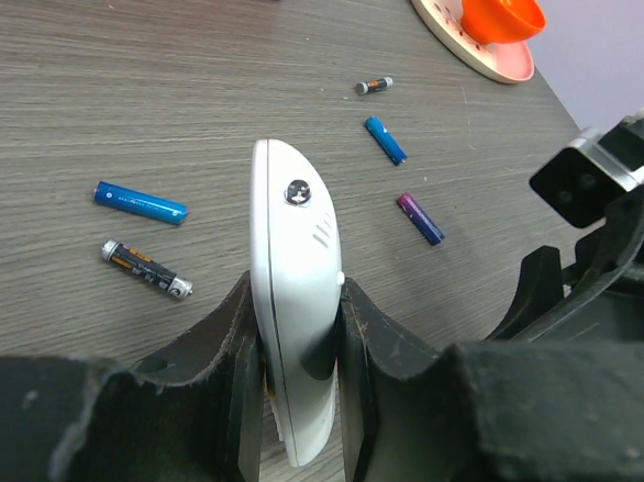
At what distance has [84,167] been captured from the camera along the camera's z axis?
20.4cm

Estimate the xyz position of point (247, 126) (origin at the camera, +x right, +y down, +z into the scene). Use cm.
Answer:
(-4.7, -7.3, 27.2)

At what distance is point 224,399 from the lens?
2.72 inches

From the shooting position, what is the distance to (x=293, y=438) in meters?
0.13

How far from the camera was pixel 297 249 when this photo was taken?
8.3 centimetres

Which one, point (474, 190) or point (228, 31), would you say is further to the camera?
point (474, 190)

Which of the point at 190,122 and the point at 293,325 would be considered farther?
the point at 190,122

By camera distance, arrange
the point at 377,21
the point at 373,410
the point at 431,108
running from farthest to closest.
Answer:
the point at 377,21, the point at 431,108, the point at 373,410

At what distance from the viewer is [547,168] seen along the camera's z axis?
0.780 ft

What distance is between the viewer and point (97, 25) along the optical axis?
24.8 centimetres

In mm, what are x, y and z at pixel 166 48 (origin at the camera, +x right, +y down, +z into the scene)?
(-99, -122, 268)

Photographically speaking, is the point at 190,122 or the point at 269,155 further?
the point at 190,122

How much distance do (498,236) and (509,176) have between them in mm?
91

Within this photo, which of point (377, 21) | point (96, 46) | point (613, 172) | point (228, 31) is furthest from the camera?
point (377, 21)

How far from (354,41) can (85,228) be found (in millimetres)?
300

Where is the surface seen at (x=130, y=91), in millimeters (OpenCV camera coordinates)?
(-108, -84, 238)

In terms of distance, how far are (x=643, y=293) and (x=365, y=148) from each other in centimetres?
20.3

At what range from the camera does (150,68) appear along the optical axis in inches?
9.97

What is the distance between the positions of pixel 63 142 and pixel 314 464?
0.634 ft

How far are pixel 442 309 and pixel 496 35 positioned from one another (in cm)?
37.0

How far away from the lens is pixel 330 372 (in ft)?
0.37

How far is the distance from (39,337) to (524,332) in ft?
0.61

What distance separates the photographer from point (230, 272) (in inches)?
8.58
